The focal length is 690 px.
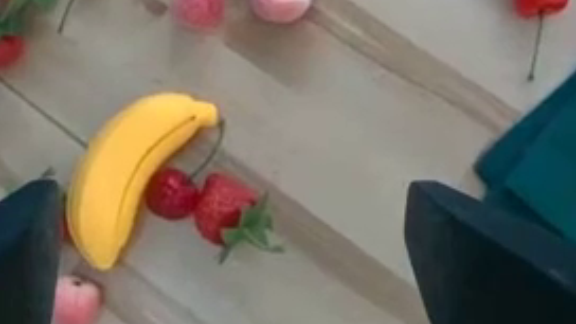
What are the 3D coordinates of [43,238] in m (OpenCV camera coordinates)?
(-0.033, 0.010, 0.090)

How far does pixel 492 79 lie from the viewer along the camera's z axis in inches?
14.10

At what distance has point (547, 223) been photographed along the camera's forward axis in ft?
1.11

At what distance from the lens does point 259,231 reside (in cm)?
32.6

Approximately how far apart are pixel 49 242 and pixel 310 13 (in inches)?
11.32

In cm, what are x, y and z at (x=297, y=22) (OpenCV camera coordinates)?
(0.4, -7.3, 36.2)

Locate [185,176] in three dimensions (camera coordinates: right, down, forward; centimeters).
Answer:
(-5.1, 0.7, 33.7)

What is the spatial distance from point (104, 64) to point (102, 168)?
0.07 metres

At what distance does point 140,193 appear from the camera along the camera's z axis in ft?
1.10

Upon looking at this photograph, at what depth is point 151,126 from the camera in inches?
12.85

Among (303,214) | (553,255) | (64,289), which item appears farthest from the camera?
(303,214)

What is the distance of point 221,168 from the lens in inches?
13.90

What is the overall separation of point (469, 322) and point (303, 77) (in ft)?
0.89

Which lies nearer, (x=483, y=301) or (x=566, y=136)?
(x=483, y=301)

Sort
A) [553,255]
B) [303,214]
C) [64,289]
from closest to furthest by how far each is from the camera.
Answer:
[553,255] < [64,289] < [303,214]

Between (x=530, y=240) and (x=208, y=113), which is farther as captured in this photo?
(x=208, y=113)

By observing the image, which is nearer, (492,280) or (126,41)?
(492,280)

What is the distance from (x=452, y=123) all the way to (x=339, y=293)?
100 millimetres

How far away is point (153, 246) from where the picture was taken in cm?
34.8

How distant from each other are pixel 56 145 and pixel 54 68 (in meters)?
0.04

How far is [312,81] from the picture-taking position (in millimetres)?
358

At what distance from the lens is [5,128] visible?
0.35 metres

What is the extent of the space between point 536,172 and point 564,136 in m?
0.02
